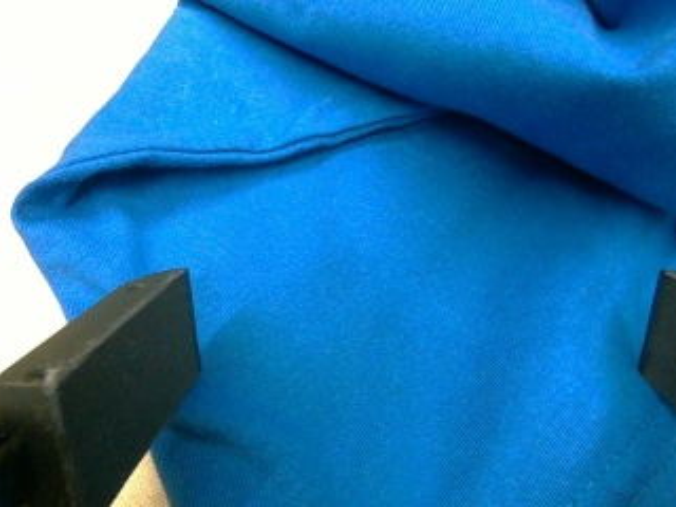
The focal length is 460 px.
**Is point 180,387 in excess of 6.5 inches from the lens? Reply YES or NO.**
NO.

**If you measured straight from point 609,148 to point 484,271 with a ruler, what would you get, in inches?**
My estimate is 1.4 inches.

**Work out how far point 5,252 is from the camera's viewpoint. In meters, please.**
Its depth is about 0.117 meters.

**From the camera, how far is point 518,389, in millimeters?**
Roughly 82 millimeters from the viewpoint.

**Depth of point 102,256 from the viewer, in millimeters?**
Somewhere near 96 millimeters.

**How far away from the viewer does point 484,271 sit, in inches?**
It's roughly 3.7 inches from the lens.

